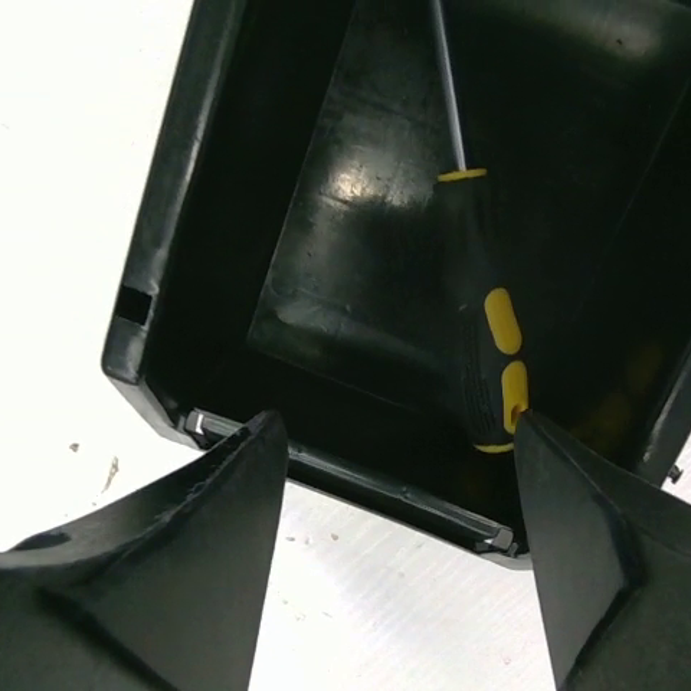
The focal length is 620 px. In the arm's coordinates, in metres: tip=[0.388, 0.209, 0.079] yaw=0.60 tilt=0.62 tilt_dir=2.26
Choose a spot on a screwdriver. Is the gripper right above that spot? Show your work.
Screwdriver: pixel (490, 363)
Spot straight below the gripper: (415, 361)
Offset right in the image ~ 0.022 m
Offset up in the image ~ 0.009 m
Image right, in the arm's axes = (cos(yaw), sin(yaw)) = (cos(0.60), sin(0.60)) = (0.825, 0.565)
Image up, in the arm's axes = (-sin(yaw), cos(yaw)) = (-0.565, 0.825)
Move = offset right * image right + offset up * image up = 0.022 * (0.825, 0.565) + 0.009 * (-0.565, 0.825) = (0.013, 0.020) m
Goal = tip + move = (0.388, 0.209) + (0.013, 0.020) = (0.401, 0.229) m
Distance to move = sqrt(0.013**2 + 0.020**2) = 0.024 m
Lined up (within 0.02 m)? 0.024 >= 0.02, so no
